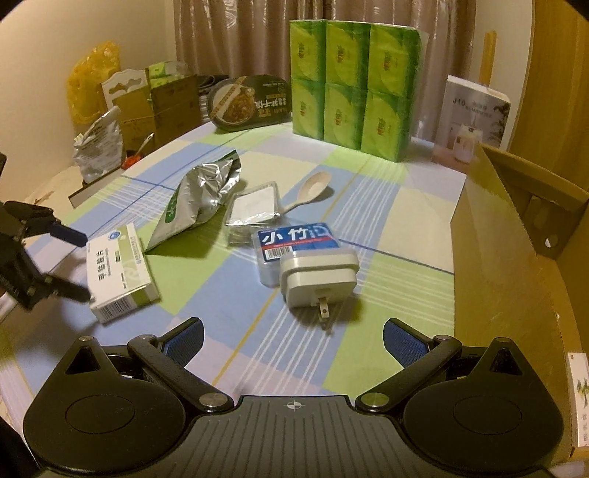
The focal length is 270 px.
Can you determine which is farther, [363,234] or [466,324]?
[363,234]

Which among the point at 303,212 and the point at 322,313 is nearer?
the point at 322,313

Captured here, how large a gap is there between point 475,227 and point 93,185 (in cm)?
108.5

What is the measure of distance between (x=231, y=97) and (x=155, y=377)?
618mm

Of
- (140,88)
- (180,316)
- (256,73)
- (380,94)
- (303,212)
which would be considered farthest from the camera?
(256,73)

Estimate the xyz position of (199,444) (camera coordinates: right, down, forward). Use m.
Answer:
(-0.018, 0.037, 0.042)

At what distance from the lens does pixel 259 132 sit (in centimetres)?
57.7

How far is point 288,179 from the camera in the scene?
42.3 cm

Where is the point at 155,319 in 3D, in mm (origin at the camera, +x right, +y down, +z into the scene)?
(-131, 61, 235)

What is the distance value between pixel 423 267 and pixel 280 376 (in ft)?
0.641

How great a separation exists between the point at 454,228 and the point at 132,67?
75.51 inches

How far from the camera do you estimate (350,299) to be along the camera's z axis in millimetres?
258

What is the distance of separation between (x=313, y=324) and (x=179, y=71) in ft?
4.976

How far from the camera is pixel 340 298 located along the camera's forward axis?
231 mm

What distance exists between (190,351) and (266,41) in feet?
5.363

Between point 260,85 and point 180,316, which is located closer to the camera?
point 180,316

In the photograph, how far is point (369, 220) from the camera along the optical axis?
348 millimetres

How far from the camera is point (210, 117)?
0.542 m

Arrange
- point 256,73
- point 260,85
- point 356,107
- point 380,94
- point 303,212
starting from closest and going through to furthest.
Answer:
1. point 303,212
2. point 380,94
3. point 356,107
4. point 260,85
5. point 256,73

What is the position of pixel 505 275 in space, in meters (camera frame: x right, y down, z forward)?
(0.142, 0.014, 0.145)

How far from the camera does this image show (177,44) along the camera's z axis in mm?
1361

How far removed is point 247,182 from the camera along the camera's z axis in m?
0.416

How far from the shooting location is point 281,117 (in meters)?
0.614
